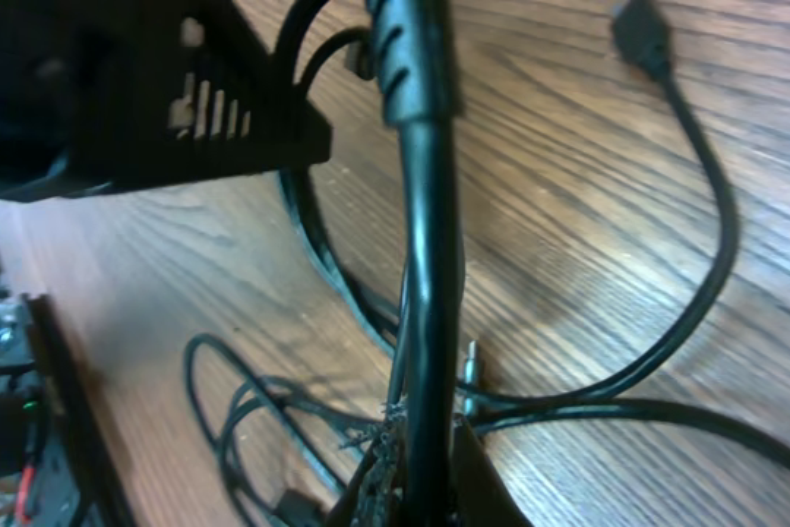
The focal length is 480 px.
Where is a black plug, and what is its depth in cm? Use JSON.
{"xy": [640, 24], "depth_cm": 17.3}
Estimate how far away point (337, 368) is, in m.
0.237
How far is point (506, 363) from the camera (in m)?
0.187
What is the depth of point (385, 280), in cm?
22.7
